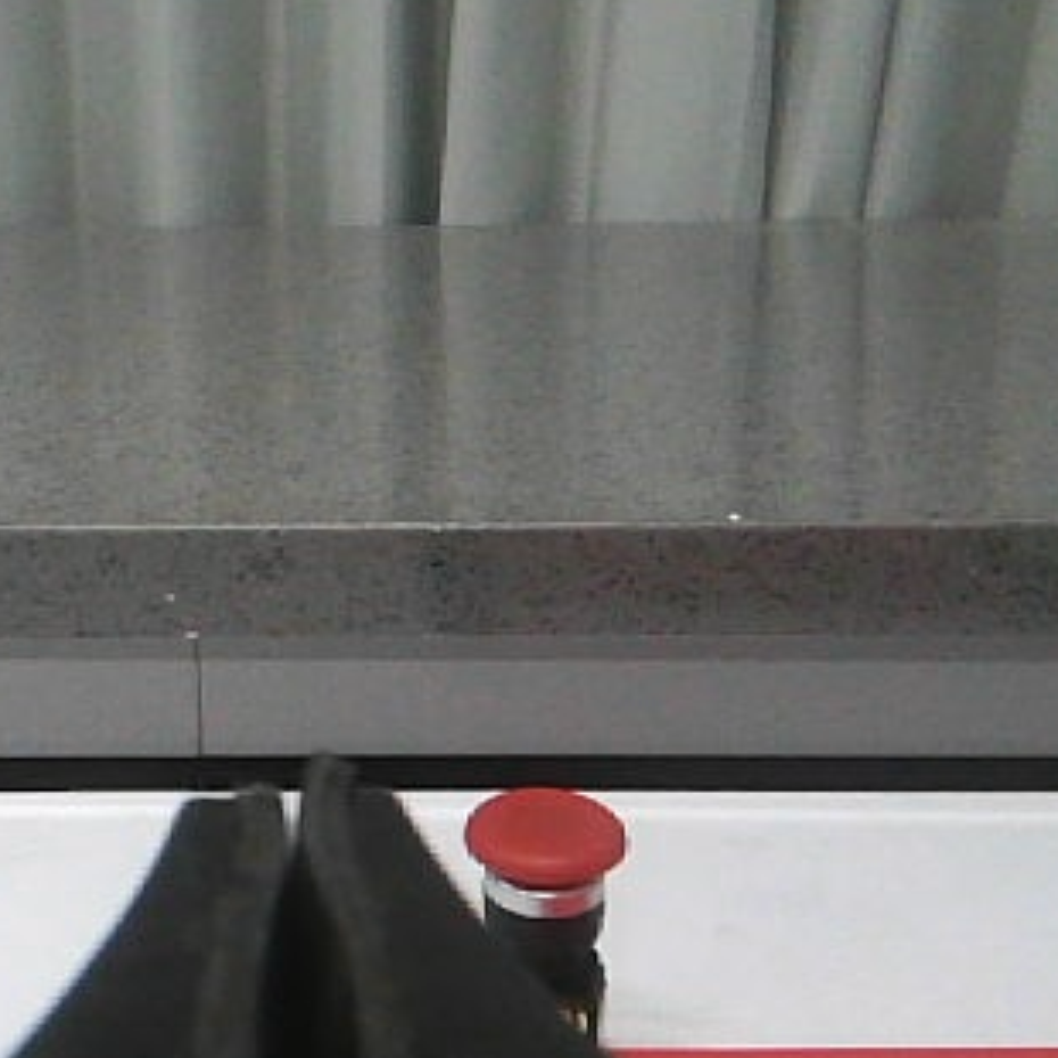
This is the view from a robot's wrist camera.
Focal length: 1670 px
the red button at (537, 837) span across: 37 mm
